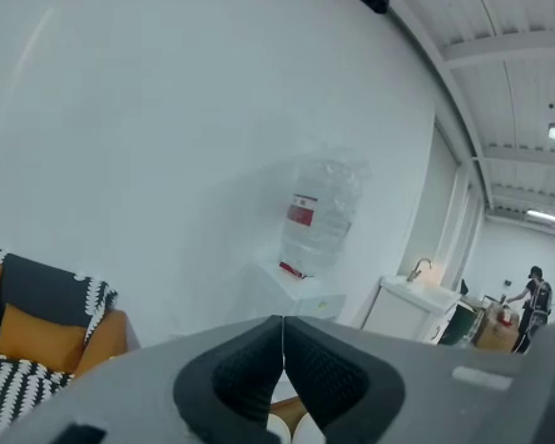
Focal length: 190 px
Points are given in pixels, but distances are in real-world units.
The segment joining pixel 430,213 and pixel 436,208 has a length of 23 cm.
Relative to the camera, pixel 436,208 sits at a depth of 198 cm.
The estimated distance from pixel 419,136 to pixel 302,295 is 155 cm.
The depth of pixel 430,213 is 189 cm.
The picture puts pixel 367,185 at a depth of 104 cm.
